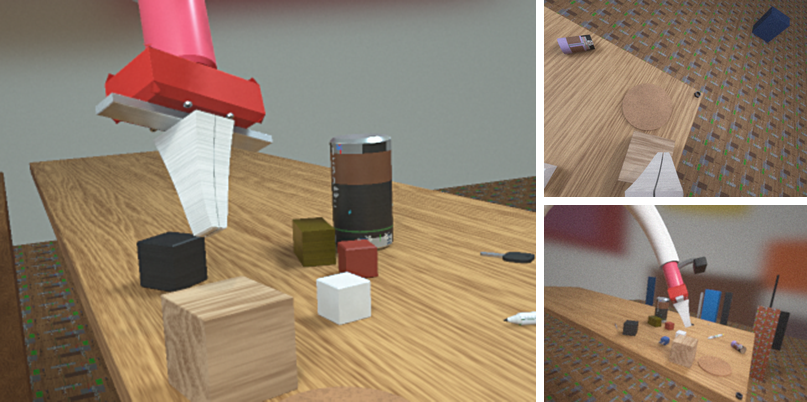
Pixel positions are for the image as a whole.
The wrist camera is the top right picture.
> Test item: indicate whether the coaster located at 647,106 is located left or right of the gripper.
left
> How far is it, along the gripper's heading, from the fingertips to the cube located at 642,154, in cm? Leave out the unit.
3.3
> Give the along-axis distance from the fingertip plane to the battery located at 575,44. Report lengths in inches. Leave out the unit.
4.4
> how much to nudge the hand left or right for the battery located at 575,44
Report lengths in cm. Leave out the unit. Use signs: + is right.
-15.8
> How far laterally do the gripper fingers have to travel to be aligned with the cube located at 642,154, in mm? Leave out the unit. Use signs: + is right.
-29
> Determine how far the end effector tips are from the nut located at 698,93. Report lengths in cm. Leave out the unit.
18.7
